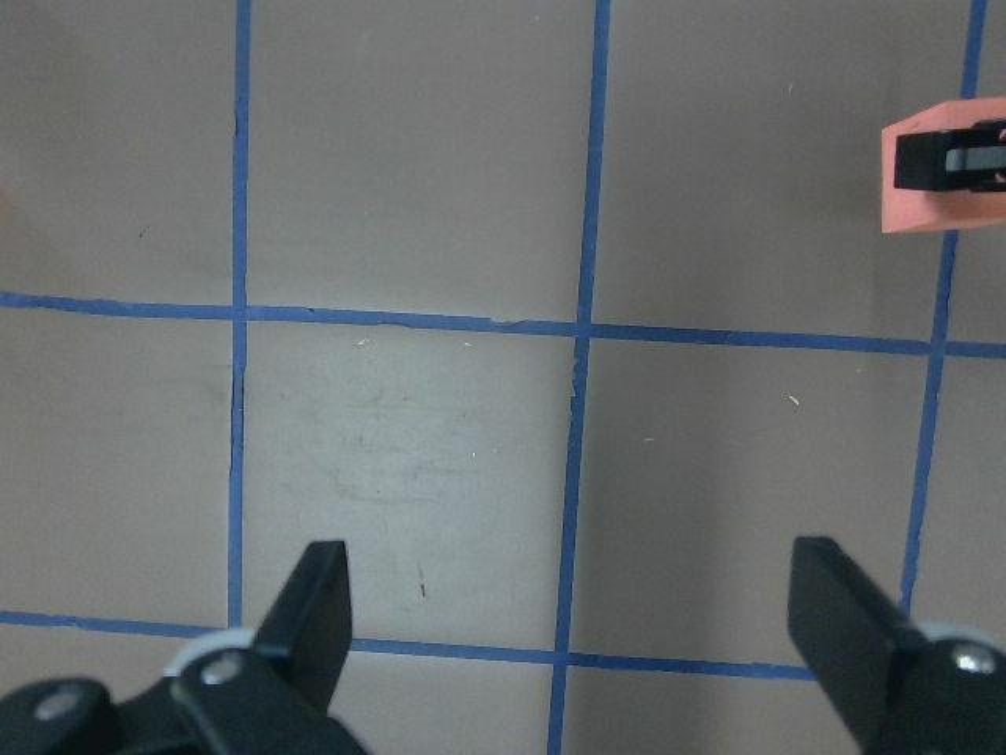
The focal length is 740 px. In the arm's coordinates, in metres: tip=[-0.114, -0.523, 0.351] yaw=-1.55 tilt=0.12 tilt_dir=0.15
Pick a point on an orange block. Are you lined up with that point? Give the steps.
Orange block: pixel (909, 211)
Going straight down, the gripper lands at: (552, 387)
Gap right in the image ≈ 0.194 m
Gap up in the image ≈ 0.103 m
Image right, in the arm's axes = (cos(yaw), sin(yaw)) = (cos(-1.55), sin(-1.55)) = (0.021, -1.000)
Image up, in the arm's axes = (-sin(yaw), cos(yaw)) = (1.000, 0.021)
Move = gap right × image right + gap up × image up = 0.194 × (0.021, -1.000) + 0.103 × (1.000, 0.021) = (0.107, -0.192) m
Target = tip + move = (-0.114, -0.523) + (0.107, -0.192) = (-0.007, -0.715) m
Length of the move = √(0.107² + (-0.192)²) = 0.220 m
Lined up (within 0.02 m)? 0.220 ≥ 0.02, so no
